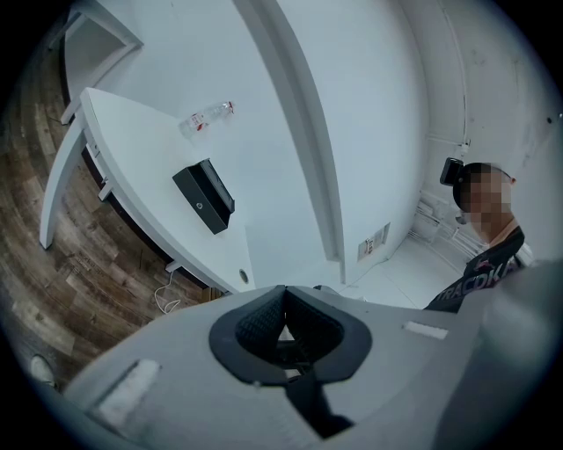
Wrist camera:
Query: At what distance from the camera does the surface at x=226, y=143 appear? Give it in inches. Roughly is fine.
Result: I'd estimate 25 in.
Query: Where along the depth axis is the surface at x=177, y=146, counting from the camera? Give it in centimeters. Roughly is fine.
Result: The camera is 41 cm from the surface at x=177, y=146.
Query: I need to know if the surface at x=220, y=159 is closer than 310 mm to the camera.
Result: nope
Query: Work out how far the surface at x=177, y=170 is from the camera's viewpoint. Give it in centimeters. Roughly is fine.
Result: Its depth is about 36 cm.
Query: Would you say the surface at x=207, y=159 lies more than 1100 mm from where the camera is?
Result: nope
